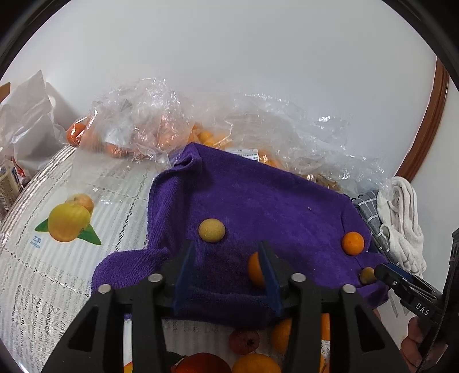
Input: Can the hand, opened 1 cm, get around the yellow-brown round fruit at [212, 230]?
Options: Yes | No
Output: No
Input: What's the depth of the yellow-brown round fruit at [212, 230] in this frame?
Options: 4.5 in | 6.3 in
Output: 6.3 in
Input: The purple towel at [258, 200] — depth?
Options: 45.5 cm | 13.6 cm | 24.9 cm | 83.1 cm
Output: 24.9 cm
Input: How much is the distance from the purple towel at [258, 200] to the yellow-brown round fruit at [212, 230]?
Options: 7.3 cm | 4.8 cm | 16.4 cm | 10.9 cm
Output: 10.9 cm
